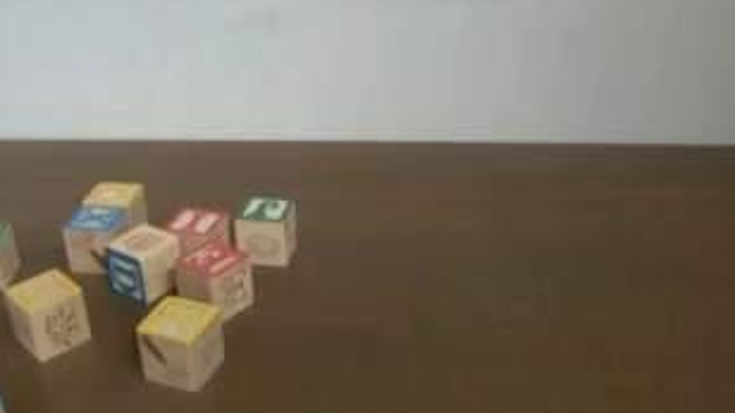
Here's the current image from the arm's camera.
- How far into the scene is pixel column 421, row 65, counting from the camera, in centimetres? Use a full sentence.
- Measured from the camera, pixel column 421, row 65 is 60.5 cm away.
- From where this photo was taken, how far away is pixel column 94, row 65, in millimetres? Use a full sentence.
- Looking through the camera, pixel column 94, row 65 is about 607 mm away.
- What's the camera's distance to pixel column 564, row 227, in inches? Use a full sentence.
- From the lens, pixel column 564, row 227 is about 20.0 in away.
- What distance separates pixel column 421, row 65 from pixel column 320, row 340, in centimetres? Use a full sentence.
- Between pixel column 421, row 65 and pixel column 320, row 340, the distance is 27.8 cm.
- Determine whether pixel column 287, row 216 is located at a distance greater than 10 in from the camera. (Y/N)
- Y.
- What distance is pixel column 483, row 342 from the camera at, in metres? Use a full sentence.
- The depth of pixel column 483, row 342 is 0.401 m.
